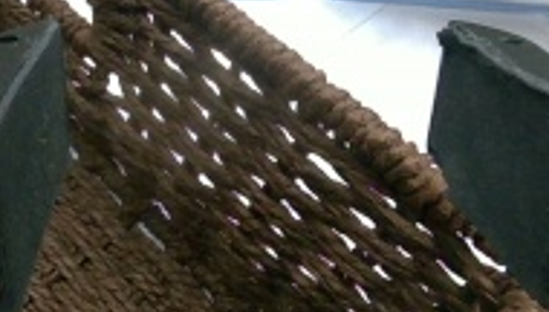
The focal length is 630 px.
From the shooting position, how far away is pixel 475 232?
0.437 feet

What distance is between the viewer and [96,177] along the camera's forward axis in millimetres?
249

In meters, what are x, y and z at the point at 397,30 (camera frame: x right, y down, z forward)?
(0.065, -0.068, 0.343)

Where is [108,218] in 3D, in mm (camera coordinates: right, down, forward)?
(-65, 24, 241)

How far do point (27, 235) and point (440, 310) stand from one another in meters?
0.10

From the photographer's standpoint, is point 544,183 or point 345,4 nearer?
point 544,183

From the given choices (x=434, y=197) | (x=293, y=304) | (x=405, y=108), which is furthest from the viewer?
(x=405, y=108)

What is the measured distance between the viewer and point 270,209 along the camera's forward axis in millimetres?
179

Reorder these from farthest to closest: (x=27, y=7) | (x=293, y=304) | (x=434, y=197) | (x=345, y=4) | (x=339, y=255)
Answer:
(x=345, y=4)
(x=27, y=7)
(x=293, y=304)
(x=339, y=255)
(x=434, y=197)

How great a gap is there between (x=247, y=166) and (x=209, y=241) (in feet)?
0.15

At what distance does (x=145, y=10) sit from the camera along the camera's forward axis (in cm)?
18.0

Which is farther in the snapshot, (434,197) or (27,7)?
(27,7)

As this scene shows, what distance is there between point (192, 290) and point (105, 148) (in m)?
0.06

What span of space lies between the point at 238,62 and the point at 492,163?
7.9 centimetres

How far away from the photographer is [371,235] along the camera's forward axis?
157mm

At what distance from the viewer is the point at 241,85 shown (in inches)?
6.57

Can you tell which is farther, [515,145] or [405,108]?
[405,108]

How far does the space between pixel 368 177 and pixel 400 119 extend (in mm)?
163

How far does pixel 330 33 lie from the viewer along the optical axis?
1.090 ft

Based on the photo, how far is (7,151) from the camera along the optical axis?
0.261ft

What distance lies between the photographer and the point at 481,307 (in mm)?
136

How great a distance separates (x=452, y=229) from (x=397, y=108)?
0.18m

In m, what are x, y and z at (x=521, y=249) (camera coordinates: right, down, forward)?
(0.035, 0.013, 0.096)
